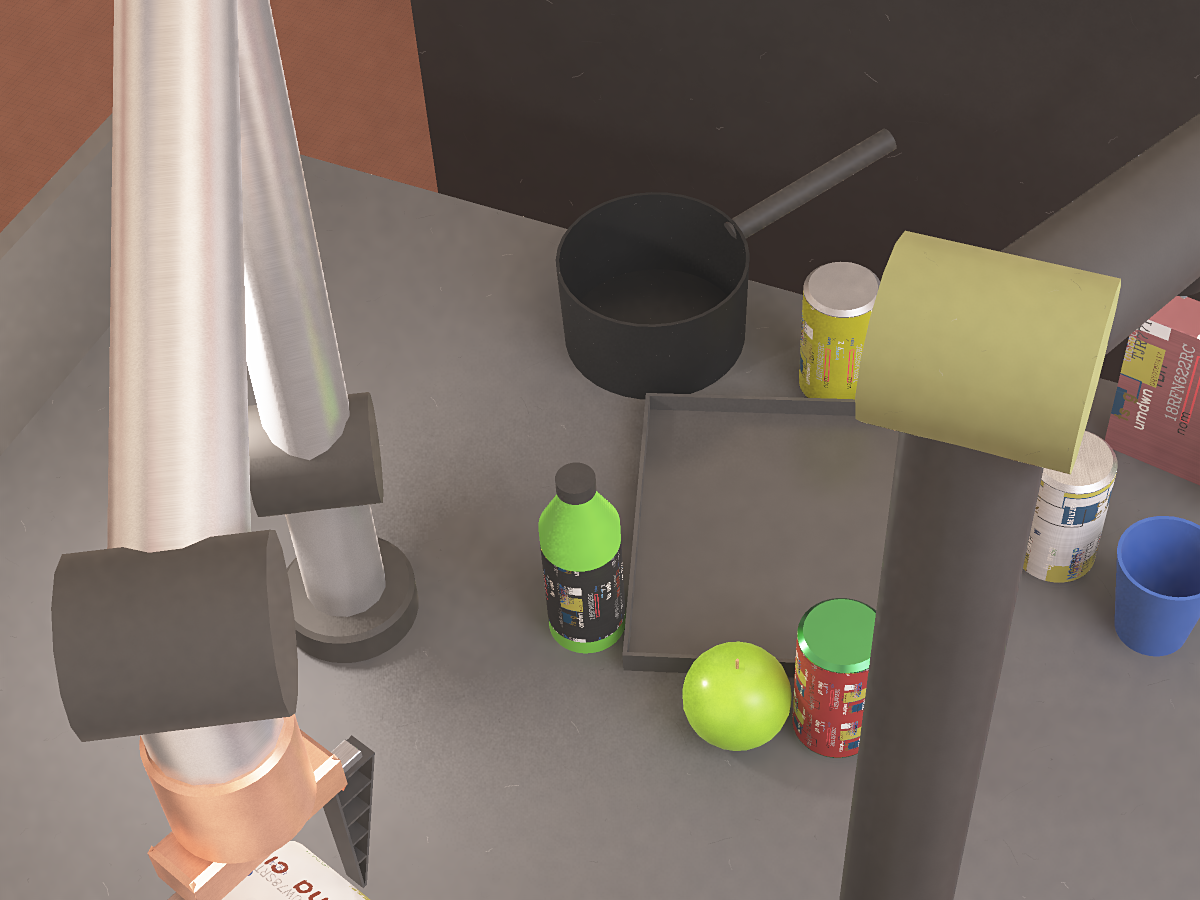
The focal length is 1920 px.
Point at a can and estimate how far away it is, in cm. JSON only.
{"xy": [1071, 514], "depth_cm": 148.3}
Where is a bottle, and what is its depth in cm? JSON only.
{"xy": [582, 563], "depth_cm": 144.1}
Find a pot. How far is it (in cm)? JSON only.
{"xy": [672, 281], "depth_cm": 179.4}
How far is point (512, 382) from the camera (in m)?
1.725
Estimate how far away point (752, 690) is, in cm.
141.5
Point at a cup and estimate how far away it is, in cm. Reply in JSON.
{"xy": [1162, 571], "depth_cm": 151.4}
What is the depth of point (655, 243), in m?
1.782
